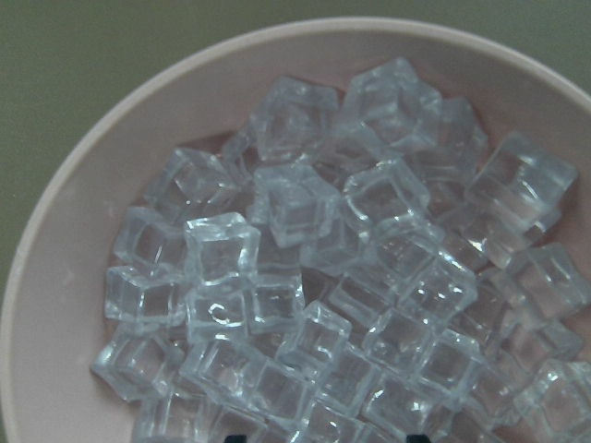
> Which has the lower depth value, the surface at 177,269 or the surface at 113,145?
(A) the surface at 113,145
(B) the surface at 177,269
(A)
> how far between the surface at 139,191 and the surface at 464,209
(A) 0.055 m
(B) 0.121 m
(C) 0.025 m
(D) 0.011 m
(B)
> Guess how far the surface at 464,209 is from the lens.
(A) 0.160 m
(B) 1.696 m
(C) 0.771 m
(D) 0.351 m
(A)
